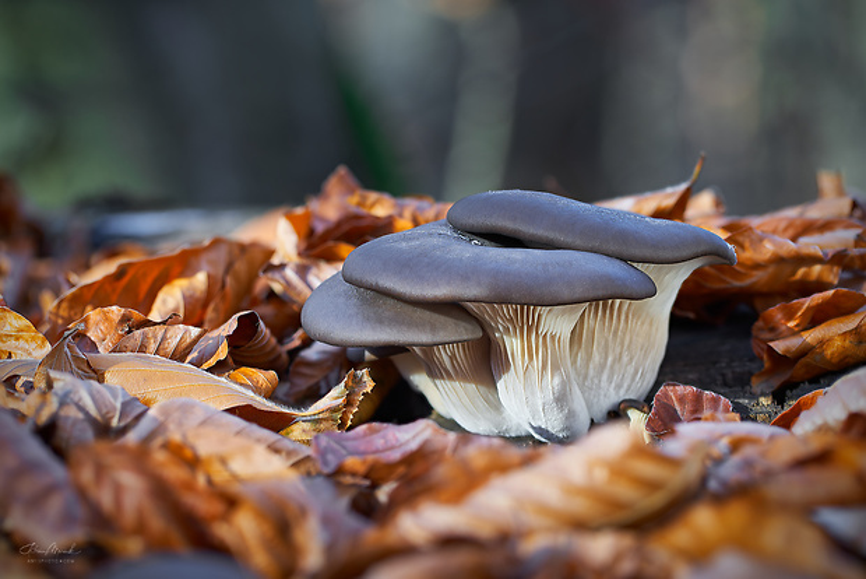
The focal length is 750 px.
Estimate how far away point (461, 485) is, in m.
0.142
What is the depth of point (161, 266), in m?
0.291
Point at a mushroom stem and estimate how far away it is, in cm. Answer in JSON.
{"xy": [626, 337], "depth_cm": 22.9}
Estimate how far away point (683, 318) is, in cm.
30.6
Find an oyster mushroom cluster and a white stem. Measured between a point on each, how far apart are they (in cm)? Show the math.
Oyster mushroom cluster: pixel (520, 308), depth ≈ 20.7 cm
White stem: pixel (535, 367), depth ≈ 21.9 cm
Offset across the image ≈ 1.8 cm
Depth offset = 21.9 - 20.7 = 1.2 cm
Distance = √(offset across the image² + depth offset²) = √(1.8² + 1.2²) = 2.2 cm
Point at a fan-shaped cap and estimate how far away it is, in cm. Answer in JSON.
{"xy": [488, 270], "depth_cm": 18.7}
